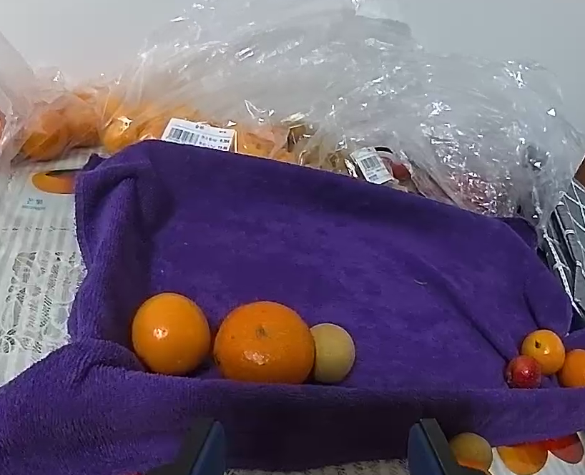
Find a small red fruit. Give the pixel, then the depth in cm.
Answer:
(523, 371), 22.7 cm

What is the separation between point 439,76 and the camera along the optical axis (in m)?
0.420

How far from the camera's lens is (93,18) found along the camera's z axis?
352 mm

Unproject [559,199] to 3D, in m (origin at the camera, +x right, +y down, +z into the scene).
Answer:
(0.278, -0.050, 0.403)

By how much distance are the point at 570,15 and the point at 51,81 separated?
627mm

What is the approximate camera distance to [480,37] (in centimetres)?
47.7

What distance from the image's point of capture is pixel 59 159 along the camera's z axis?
0.307 metres

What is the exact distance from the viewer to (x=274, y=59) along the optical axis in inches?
15.79

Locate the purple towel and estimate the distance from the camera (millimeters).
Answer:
[325, 250], 302 millimeters

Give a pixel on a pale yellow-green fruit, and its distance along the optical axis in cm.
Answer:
[333, 353], 19.0 cm

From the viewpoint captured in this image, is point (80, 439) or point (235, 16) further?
point (235, 16)

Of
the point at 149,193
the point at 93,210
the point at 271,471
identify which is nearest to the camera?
the point at 271,471

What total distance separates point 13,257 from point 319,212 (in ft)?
0.712

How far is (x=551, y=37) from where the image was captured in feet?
1.618

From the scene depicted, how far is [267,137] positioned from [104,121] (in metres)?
0.140

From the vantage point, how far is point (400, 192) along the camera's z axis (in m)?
0.354

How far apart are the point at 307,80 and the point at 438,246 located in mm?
200

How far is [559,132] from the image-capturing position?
38.9 centimetres

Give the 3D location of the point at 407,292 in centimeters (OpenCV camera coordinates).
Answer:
(7.7, 3.6, 28.9)

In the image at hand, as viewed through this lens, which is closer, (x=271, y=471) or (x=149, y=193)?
(x=271, y=471)
